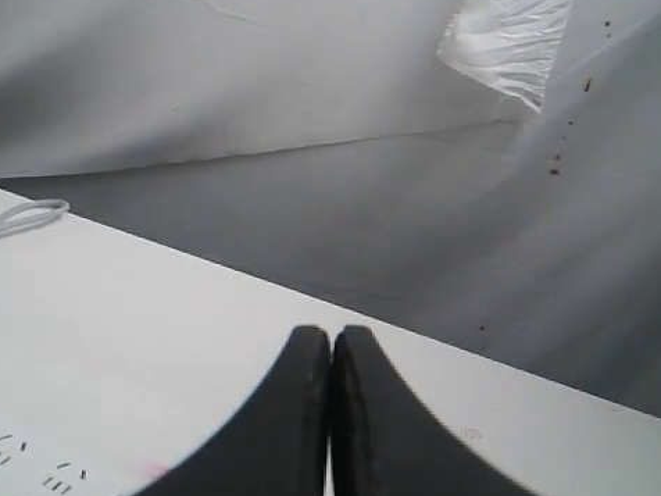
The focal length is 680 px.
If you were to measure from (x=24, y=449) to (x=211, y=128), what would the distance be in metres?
0.607

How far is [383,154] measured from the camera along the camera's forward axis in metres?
0.929

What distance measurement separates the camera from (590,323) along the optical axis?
0.957m

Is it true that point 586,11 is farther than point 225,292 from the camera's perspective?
Yes

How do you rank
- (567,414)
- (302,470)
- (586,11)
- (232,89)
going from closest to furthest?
1. (302,470)
2. (567,414)
3. (586,11)
4. (232,89)

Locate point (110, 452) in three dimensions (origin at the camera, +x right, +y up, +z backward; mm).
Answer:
(-149, -138, -471)

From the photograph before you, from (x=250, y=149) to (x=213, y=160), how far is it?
0.201 feet

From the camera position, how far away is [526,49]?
79.7 centimetres

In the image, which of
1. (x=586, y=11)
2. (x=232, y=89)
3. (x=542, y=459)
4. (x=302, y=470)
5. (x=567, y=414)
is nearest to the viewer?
(x=302, y=470)

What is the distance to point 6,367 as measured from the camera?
519 millimetres

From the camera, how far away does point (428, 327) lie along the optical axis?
3.349ft

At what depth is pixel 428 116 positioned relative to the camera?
2.932 ft

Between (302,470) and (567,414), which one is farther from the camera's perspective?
(567,414)

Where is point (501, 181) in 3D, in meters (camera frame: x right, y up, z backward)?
(0.229, 0.089, -0.915)

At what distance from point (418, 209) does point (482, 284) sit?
14.3 cm

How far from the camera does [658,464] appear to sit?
0.620 m

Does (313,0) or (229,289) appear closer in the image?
(229,289)

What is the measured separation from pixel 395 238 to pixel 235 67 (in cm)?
32.4

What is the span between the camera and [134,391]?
1.745ft

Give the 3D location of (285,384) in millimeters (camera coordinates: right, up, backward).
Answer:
(-6, -18, -94)

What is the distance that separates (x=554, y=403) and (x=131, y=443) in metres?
0.397

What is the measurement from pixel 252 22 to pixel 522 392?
0.561m

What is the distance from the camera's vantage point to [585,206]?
90.3cm
